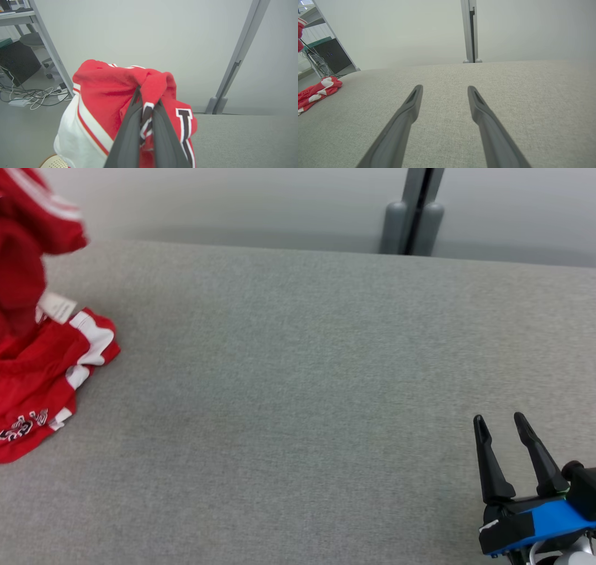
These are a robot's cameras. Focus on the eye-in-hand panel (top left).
Query: Next: depth of the floor at pixel (23, 131) minus depth of the surface at (275, 38). In cm, please.
Result: about 36.2 centimeters
Query: quick check: the surface at (144, 15) or the surface at (261, 87) closer to cam?
Result: the surface at (144, 15)
Query: How far is the surface at (35, 50) from me, looking through this camera in cm?
Result: about 209.0 centimeters
